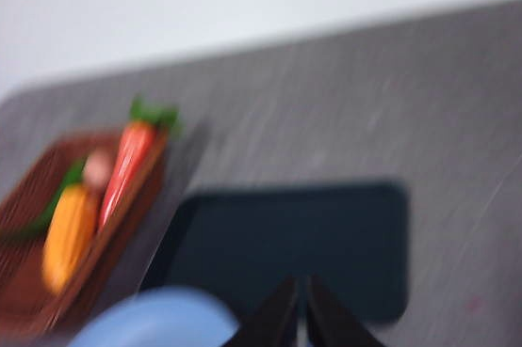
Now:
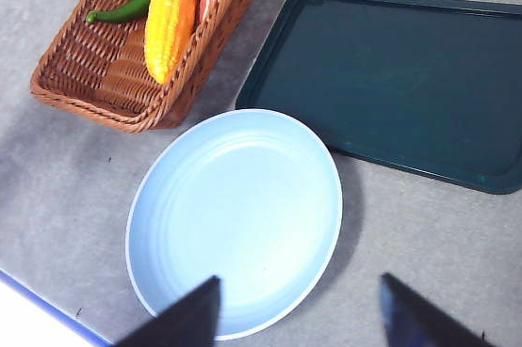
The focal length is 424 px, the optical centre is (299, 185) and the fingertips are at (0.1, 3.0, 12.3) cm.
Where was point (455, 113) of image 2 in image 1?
[335, 266]
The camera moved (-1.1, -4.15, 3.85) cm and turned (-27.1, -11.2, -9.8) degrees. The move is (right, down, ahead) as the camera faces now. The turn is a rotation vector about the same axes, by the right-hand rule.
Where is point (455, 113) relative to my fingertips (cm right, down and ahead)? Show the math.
Match in image 1: (335, 266)
Lens distortion: small
With the camera's turn undone = (335, 266) rotated by (27.1, 11.2, 9.8) degrees = (426, 74)
Disparity in y = 74 − 113 = -39 px
Pixels from centre = 74 − 185 = -111 px
Depth = (focal length × move down − pixels from centre × move ahead) / disparity = (424 × (-4.15) − (-111) × 3.85) / (-39) = (-1759.6 − (-427.35)) / (-39) = -1332.25 / (-39) = 34.2 cm
Right of the camera = (x − centre x) × depth / focal length = (455 − 299) × 34.2 / 424 = 12.6 cm
Down from the camera = (y − centre y) × depth / focal length = (113 − 185) × 34.2 / 424 = -5.8 cm
Offset = (right, down, depth) − fingertips = (12.6, -5.8, 34.2) − (0.1, 3.0, 12.3) = (12.5, -8.8, 21.9) cm
Between the fingers? no
